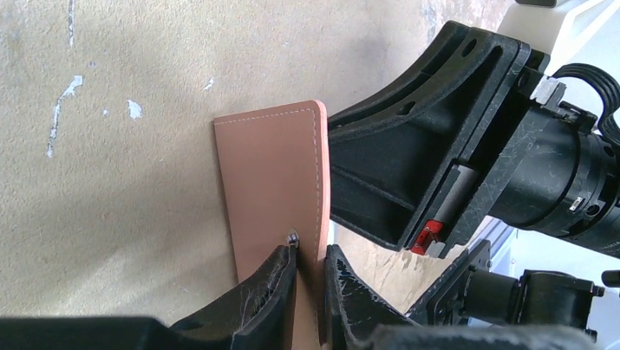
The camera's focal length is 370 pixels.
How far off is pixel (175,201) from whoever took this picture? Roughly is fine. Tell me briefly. About 169mm.
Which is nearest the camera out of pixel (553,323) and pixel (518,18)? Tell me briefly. Going with pixel (518,18).
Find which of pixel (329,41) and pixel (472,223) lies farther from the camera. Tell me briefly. Probably pixel (329,41).
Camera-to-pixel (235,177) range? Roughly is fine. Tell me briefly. Its depth is about 172mm.
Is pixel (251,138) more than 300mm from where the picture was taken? no
